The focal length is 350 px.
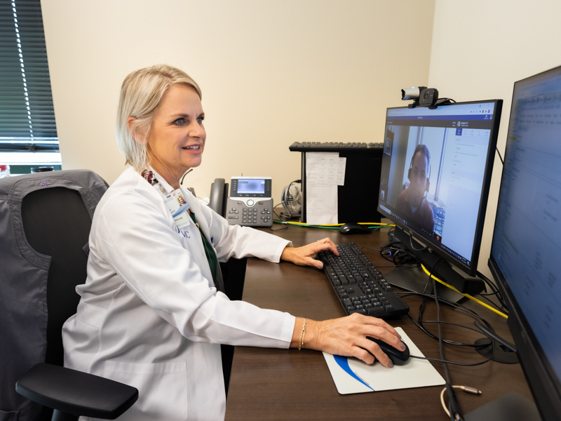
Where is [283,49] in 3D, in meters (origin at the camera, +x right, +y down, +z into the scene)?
(0.02, -0.79, 1.69)

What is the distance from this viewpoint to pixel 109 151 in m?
1.81

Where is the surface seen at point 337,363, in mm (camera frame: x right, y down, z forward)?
(109, 290, 658)

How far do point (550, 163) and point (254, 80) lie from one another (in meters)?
1.48

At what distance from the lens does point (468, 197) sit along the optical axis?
2.55ft

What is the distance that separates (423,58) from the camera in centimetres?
170

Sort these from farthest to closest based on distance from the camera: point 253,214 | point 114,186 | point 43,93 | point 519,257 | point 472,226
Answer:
point 43,93
point 253,214
point 114,186
point 472,226
point 519,257

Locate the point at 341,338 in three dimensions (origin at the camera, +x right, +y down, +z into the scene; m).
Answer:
(0.12, 0.25, 0.69)

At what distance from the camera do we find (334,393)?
1.91 ft

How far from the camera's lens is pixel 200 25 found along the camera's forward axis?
5.47ft

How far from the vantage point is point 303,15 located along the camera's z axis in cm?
165

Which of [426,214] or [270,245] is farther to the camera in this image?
[270,245]

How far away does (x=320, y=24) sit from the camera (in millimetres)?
1665

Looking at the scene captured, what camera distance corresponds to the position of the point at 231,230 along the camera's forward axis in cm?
132

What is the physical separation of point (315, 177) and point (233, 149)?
0.53 m

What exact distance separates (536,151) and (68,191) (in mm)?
1123

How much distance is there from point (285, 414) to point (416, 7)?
1801 millimetres

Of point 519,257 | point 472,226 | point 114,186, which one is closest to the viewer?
point 519,257

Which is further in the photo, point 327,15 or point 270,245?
point 327,15

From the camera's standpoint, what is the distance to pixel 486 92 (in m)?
1.15

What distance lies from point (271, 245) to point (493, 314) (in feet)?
2.18

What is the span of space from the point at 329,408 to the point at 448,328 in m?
0.37

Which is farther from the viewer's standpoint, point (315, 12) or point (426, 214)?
point (315, 12)
